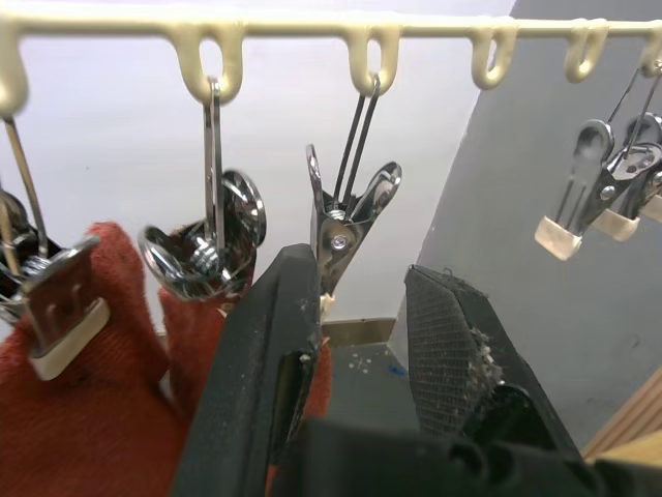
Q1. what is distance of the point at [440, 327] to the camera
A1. approx. 8.1 cm

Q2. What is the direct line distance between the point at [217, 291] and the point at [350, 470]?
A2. approx. 6.0 cm

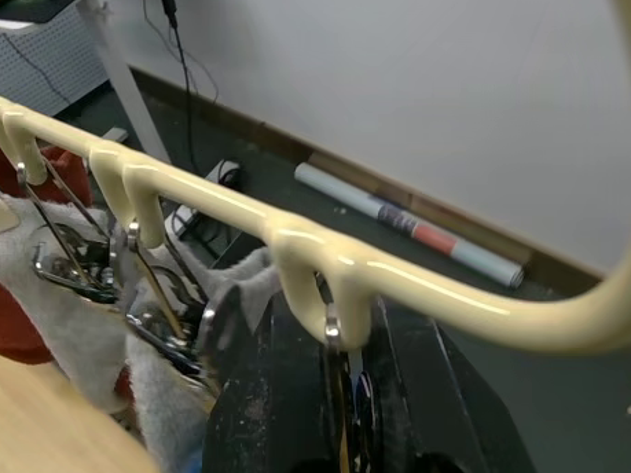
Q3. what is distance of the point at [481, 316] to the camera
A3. approx. 6.1 cm

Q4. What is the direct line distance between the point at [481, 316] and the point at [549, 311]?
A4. approx. 0.8 cm

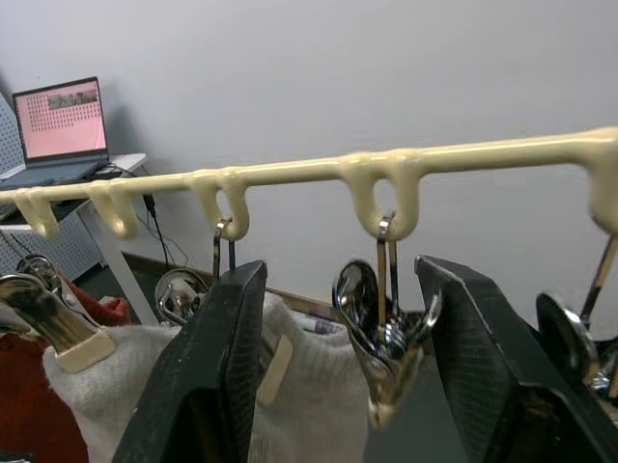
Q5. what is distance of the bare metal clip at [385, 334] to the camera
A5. approx. 8.9 cm

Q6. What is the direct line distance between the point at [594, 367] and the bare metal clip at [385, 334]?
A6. approx. 4.0 cm

